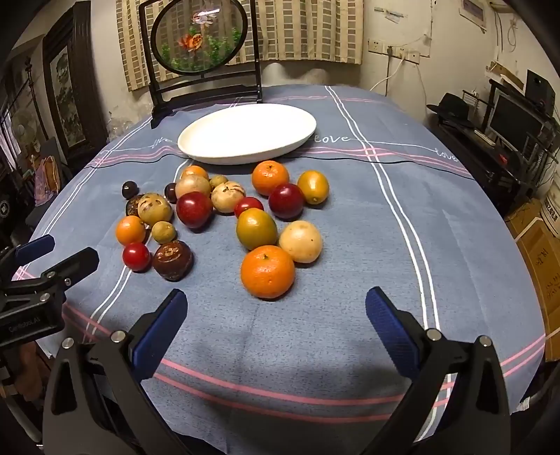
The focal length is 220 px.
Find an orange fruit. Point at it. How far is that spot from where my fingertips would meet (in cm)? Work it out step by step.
Where the fingertips would meet: at (279, 288), depth ≈ 12.9 cm
Orange fruit: at (267, 269), depth ≈ 16.0 cm
Ahead = object depth − fingertip depth = 16.0 − 12.9 = 3.1 cm
Right of the fingertips ≈ -0.9 cm
Down from the fingertips ≈ -0.6 cm
Distance = √(ahead² + right² + down²) = √(3.1² + (-0.9)² + (-0.6)²) = 3.3 cm
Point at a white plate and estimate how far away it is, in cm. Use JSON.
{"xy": [247, 133], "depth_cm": 37.1}
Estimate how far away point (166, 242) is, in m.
0.217
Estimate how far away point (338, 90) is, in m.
0.512
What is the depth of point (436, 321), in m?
0.137
